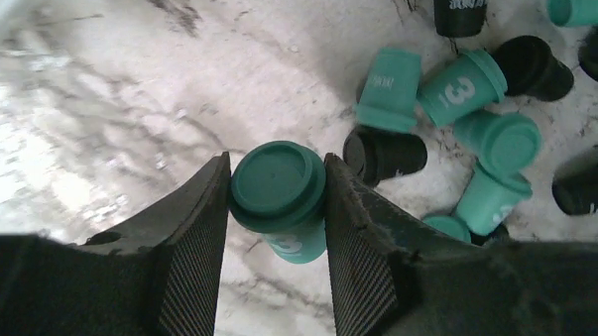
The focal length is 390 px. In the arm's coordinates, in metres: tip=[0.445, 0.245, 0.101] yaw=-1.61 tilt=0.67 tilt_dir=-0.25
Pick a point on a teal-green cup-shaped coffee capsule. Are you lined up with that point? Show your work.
Teal-green cup-shaped coffee capsule: at (277, 199)
Going straight down, the gripper lands at: (268, 167)
Error right in the picture ~ 0.000 m
Error up in the picture ~ -0.004 m
Picture right, in the arm's axes = (cos(yaw), sin(yaw)) = (cos(-1.61), sin(-1.61)) = (-0.039, -0.999)
Picture up, in the arm's axes = (-sin(yaw), cos(yaw)) = (0.999, -0.039)
Move = error right * picture right + error up * picture up = 0.000 * (-0.039, -0.999) + (-0.004) * (0.999, -0.039) = (-0.004, 0.000) m
Target = tip + move = (0.445, 0.245) + (-0.004, 0.000) = (0.441, 0.245) m
Distance to move = sqrt((-0.004)**2 + 0.000**2) = 0.004 m
Lined up (within 0.02 m)? 0.004 < 0.02, so yes
